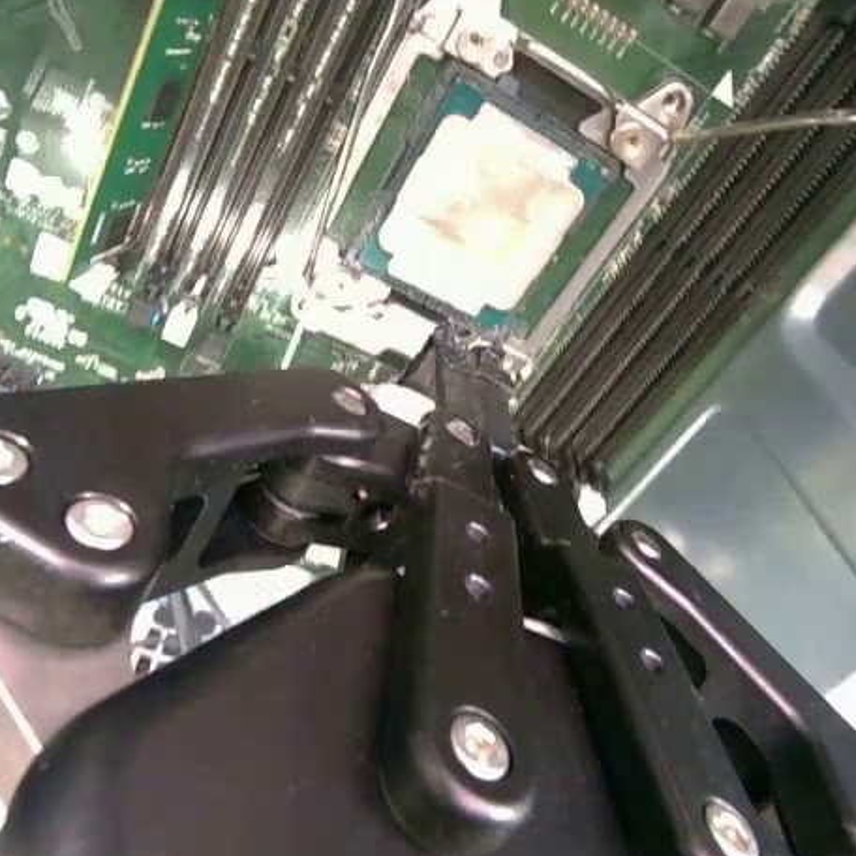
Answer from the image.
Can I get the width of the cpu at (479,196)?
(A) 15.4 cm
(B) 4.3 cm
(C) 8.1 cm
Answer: B
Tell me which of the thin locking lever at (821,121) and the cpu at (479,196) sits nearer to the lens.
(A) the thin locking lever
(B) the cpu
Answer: A
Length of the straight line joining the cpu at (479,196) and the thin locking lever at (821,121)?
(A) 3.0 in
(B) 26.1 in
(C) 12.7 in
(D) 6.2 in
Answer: A
